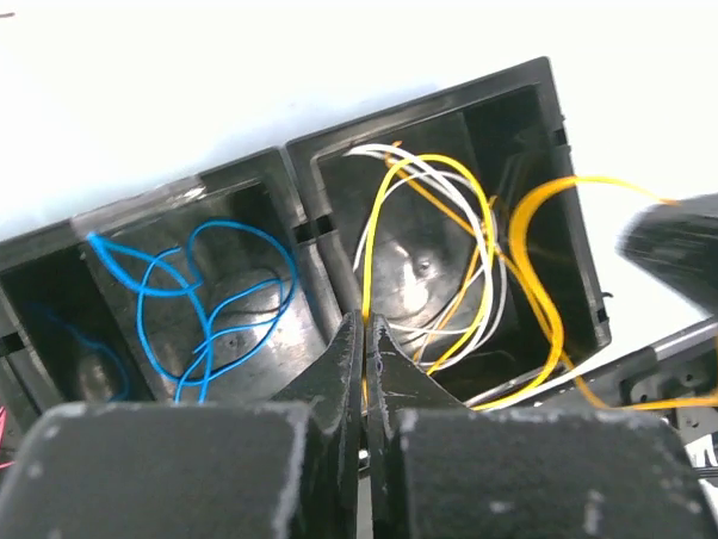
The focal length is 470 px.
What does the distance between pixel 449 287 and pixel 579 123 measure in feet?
0.439

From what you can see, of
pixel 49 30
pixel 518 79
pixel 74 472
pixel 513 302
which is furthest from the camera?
pixel 513 302

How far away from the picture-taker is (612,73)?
29.0 cm

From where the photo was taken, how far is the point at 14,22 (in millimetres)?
220

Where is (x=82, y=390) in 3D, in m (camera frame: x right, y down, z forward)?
(-0.115, 0.050, 0.195)

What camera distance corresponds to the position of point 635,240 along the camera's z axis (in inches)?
4.70

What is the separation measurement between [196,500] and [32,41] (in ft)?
0.885

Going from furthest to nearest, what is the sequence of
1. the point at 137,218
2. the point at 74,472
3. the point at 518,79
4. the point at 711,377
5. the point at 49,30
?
the point at 711,377, the point at 49,30, the point at 518,79, the point at 137,218, the point at 74,472

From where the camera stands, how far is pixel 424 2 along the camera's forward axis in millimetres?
257

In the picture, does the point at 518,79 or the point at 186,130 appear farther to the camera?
the point at 186,130

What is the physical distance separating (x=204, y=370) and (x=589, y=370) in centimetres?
26.0

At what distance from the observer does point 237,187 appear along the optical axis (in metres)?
0.182

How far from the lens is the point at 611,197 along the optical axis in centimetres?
30.6

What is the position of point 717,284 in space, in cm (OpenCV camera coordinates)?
(8.4, 0.3, 10.6)

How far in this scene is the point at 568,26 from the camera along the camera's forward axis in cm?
27.8

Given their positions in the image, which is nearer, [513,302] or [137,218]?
[137,218]

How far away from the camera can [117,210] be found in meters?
0.171

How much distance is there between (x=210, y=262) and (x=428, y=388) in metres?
0.193

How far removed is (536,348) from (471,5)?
0.673 feet

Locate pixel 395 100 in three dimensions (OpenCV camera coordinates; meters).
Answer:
(0.021, -0.096, 0.263)

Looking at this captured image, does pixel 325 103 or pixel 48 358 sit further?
pixel 325 103

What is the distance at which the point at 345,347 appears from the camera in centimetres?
11.2

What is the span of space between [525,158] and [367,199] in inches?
3.45
